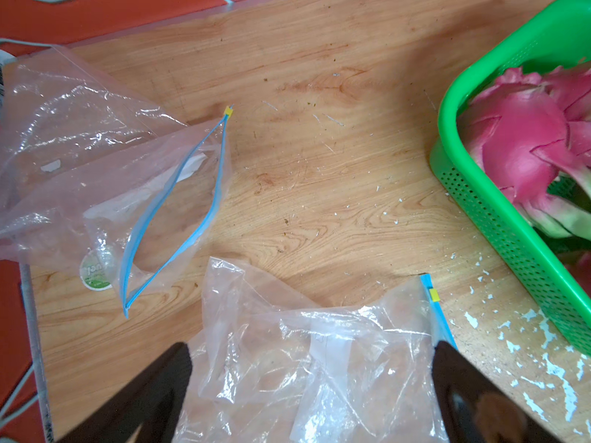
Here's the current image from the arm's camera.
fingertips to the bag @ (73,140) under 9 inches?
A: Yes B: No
B: No
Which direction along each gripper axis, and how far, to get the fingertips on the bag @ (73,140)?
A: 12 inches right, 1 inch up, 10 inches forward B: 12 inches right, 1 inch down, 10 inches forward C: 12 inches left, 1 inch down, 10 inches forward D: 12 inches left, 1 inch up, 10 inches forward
D: 12 inches left, 1 inch up, 10 inches forward
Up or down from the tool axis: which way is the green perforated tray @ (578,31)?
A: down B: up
B: up
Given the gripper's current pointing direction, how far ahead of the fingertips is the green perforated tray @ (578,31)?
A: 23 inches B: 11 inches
B: 11 inches
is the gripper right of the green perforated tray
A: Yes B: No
B: No
